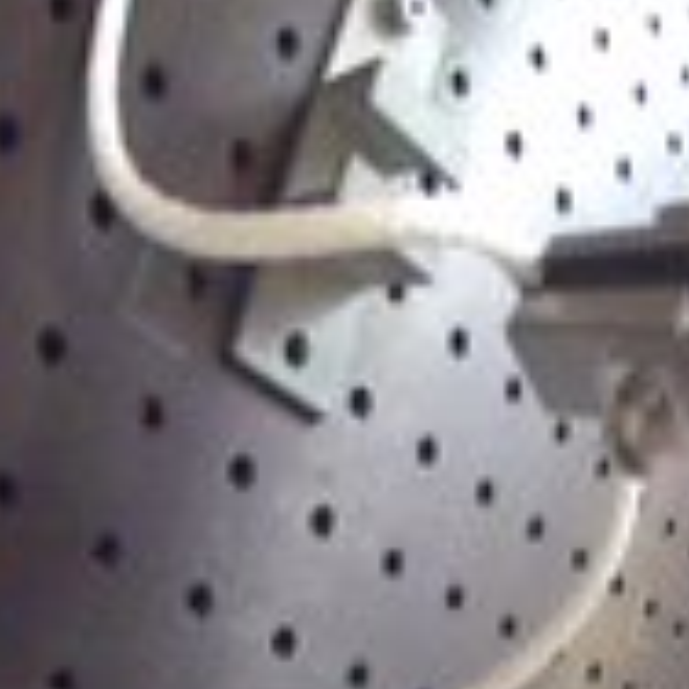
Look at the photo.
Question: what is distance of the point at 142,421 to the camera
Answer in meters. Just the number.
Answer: 0.174

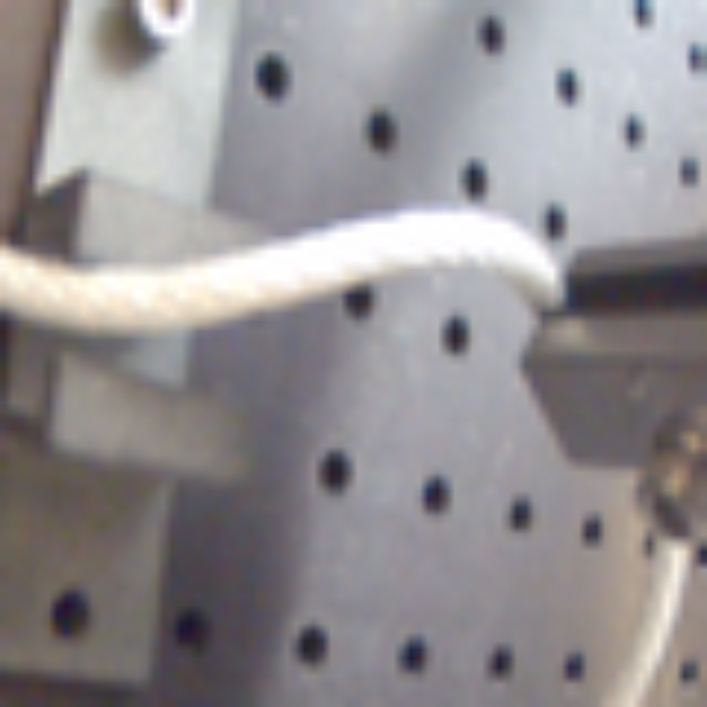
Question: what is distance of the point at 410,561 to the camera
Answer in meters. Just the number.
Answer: 0.183

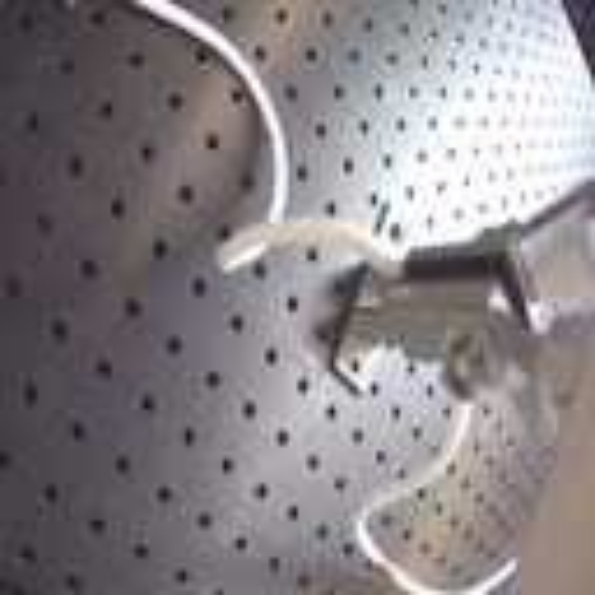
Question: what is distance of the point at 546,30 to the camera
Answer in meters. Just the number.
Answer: 0.463

